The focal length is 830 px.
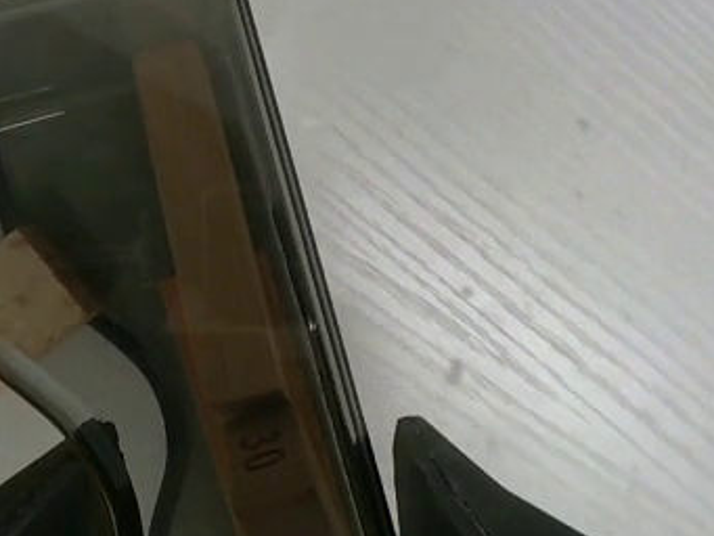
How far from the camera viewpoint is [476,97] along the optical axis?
0.199 meters

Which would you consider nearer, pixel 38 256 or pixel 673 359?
pixel 38 256

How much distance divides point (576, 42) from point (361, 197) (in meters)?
0.061

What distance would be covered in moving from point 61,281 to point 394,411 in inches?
3.33

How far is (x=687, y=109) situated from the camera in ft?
0.669

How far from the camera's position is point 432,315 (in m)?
0.201

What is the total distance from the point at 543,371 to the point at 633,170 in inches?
2.05

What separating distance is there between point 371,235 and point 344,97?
1.29 inches

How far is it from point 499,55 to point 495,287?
54 mm

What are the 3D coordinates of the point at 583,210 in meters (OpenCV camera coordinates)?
(0.053, -0.013, 0.203)

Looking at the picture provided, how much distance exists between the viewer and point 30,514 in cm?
9.4

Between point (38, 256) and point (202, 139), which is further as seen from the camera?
point (38, 256)

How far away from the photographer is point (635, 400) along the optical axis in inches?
8.13

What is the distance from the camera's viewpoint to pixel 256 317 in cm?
12.4

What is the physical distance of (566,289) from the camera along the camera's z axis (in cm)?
20.3

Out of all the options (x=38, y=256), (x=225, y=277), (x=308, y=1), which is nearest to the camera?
(x=225, y=277)

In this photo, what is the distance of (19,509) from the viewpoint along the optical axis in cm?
9.5

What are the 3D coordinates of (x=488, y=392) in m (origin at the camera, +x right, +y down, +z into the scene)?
(0.032, 0.031, 0.203)

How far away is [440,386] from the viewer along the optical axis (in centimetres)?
20.2

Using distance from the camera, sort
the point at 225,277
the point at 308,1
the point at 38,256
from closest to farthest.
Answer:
the point at 225,277 → the point at 38,256 → the point at 308,1

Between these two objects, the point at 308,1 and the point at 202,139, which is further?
the point at 308,1

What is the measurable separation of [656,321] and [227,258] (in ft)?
0.406

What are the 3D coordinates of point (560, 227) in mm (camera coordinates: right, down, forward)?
(48, -9, 203)
